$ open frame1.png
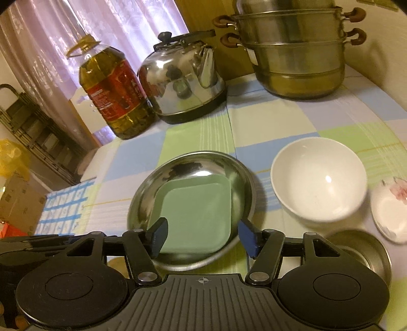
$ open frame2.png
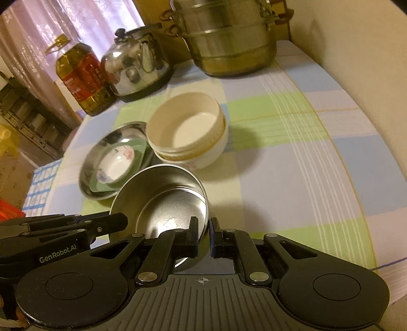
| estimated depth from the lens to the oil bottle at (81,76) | 490 millimeters |
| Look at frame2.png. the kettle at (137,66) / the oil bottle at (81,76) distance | 219 millimeters |
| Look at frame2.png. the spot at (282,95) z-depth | 372 millimeters |
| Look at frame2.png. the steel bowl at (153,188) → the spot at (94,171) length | 294 millimeters |
